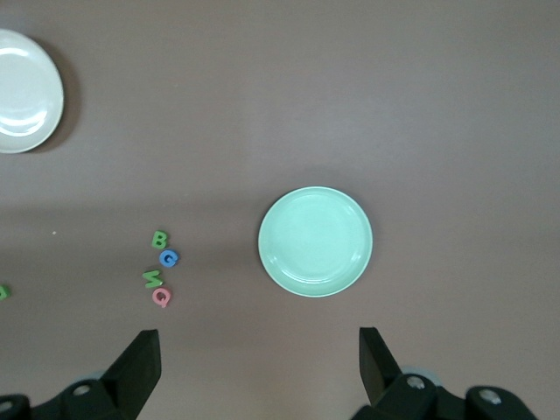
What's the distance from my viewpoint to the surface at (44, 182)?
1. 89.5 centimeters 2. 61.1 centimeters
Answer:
2.
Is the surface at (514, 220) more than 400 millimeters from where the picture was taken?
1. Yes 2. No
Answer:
1.
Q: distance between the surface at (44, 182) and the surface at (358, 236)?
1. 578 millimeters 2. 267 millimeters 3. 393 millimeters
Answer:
1.
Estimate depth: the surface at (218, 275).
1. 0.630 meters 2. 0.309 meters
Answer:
1.
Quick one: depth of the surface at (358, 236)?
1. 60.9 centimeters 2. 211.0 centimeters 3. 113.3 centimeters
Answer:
1.
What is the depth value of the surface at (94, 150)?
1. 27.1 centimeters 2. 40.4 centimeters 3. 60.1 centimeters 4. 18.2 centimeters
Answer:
3.
